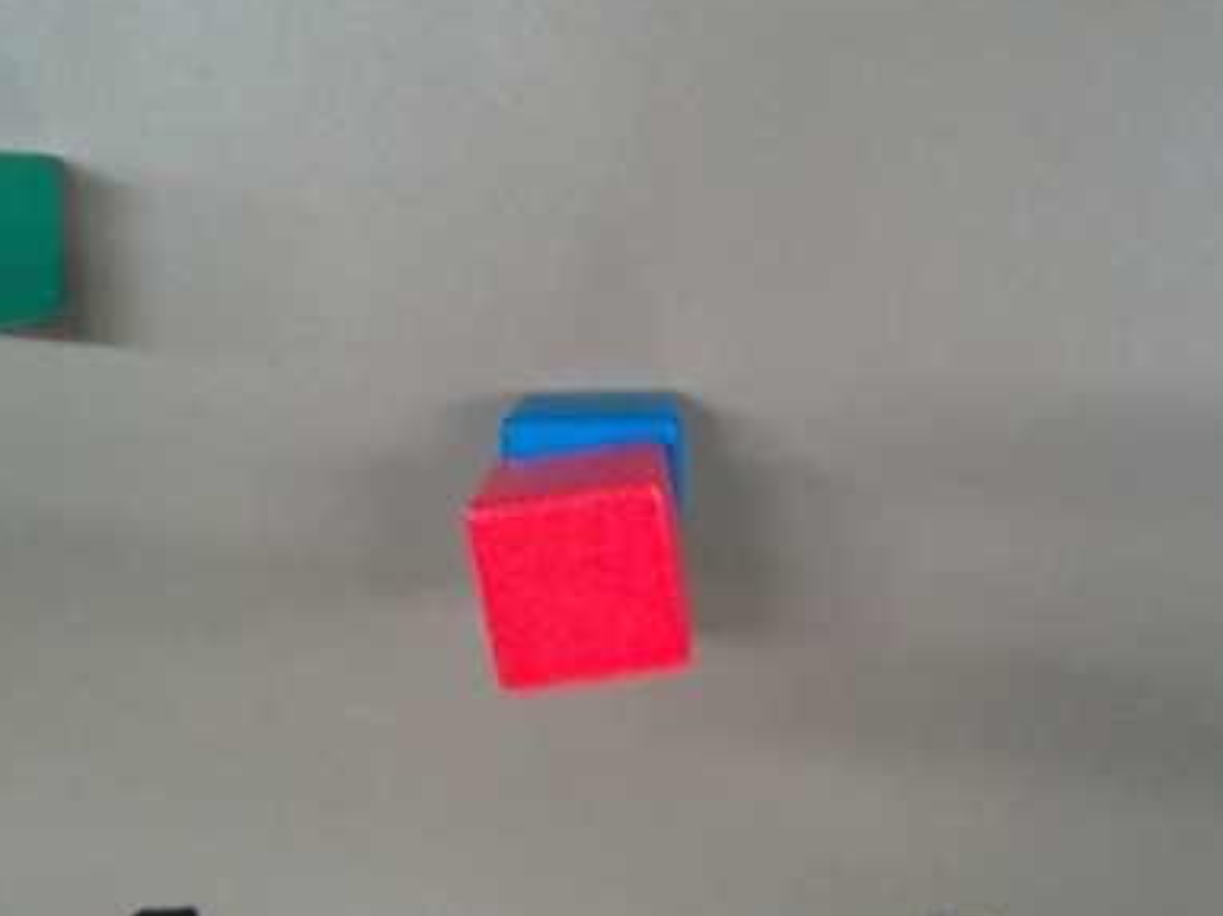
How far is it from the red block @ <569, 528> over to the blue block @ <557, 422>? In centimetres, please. Best guess: 5.1 centimetres.
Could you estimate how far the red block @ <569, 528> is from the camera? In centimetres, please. Depth: 30.3 centimetres.
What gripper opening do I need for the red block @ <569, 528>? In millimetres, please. I'd put it at 49 millimetres.
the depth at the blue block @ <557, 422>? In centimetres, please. The camera is 34.5 centimetres from the blue block @ <557, 422>.
